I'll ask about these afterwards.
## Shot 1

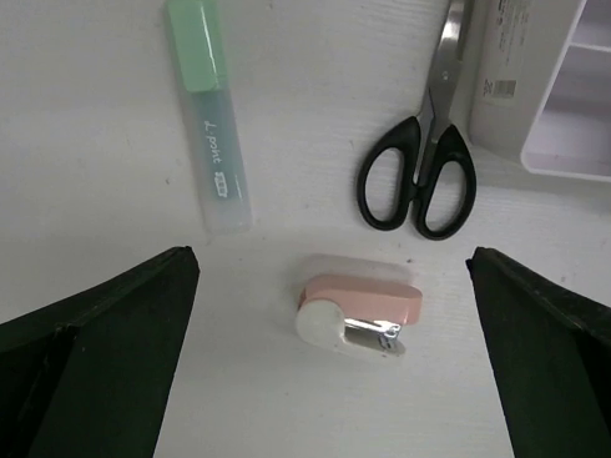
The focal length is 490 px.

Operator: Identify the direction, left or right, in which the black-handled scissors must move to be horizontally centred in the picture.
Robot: Left.
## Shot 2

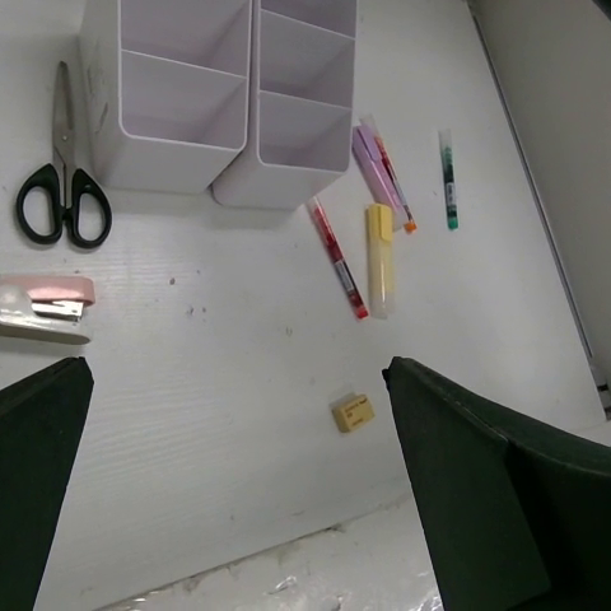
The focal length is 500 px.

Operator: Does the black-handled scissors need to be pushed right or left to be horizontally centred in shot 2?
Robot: Right.
